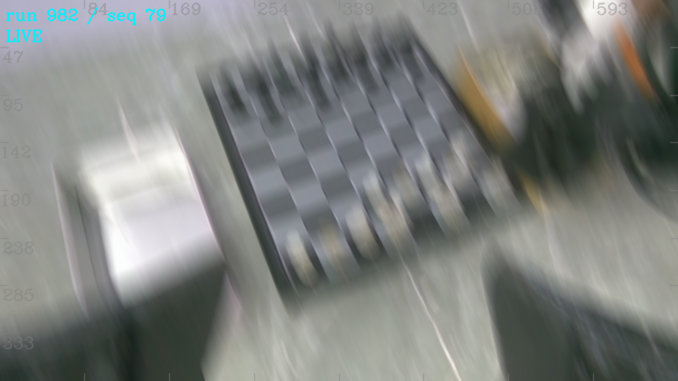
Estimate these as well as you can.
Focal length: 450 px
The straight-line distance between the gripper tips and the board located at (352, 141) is 0.36 m.
